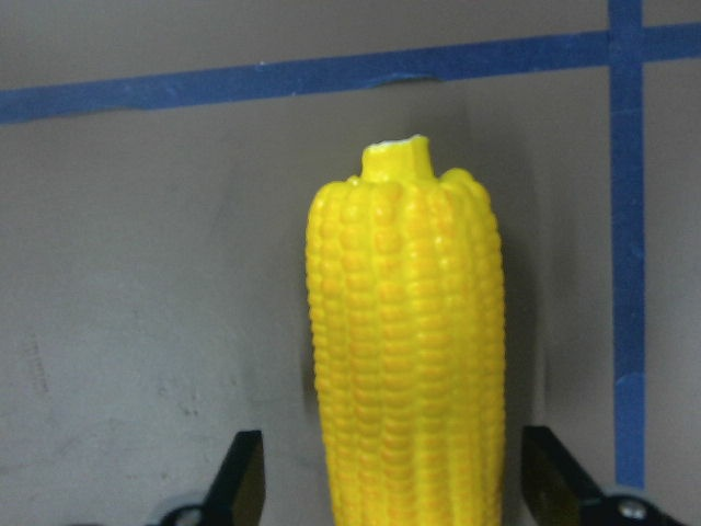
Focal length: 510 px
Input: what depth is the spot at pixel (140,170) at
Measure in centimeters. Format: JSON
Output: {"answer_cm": 16}
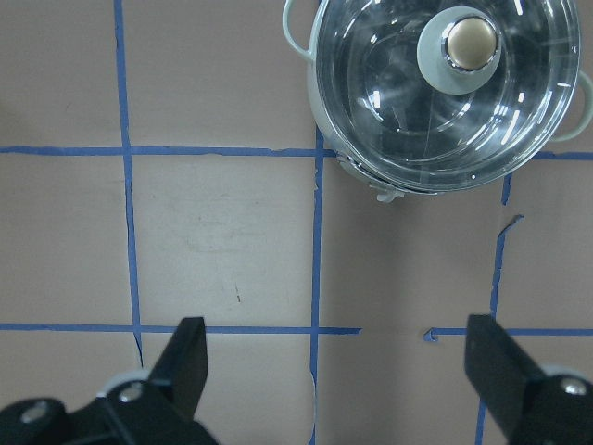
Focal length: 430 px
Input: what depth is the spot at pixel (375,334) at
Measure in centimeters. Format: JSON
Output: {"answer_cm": 59}
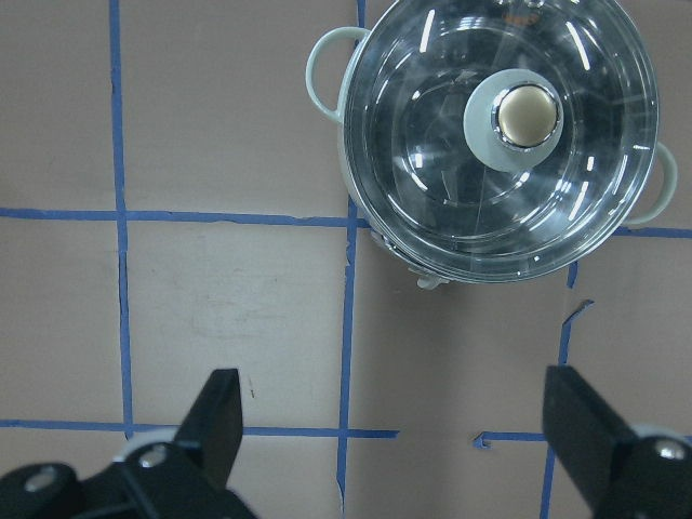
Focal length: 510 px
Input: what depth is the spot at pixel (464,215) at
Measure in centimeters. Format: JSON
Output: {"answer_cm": 48}
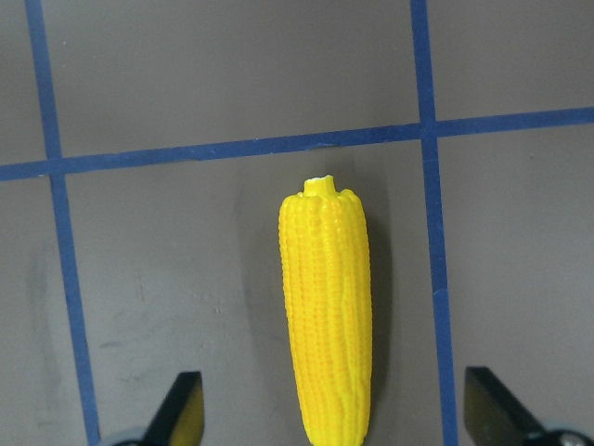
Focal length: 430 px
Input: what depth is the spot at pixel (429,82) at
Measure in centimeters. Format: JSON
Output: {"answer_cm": 26}
